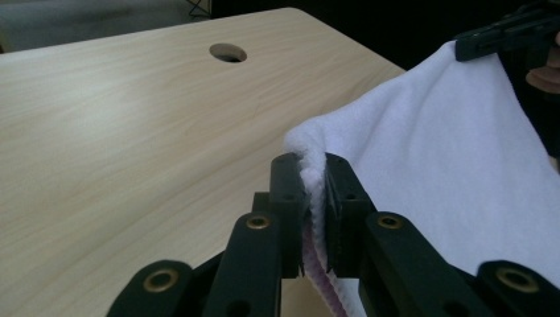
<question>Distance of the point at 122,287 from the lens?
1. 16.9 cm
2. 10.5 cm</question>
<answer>1. 16.9 cm</answer>
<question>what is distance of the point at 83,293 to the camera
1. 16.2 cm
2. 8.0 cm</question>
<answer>1. 16.2 cm</answer>
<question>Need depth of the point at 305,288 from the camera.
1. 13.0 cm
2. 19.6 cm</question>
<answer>2. 19.6 cm</answer>
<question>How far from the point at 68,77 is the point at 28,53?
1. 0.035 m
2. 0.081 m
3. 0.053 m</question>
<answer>3. 0.053 m</answer>
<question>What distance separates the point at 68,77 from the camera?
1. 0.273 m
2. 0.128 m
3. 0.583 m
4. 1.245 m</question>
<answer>1. 0.273 m</answer>
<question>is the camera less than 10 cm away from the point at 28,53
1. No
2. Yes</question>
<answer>1. No</answer>
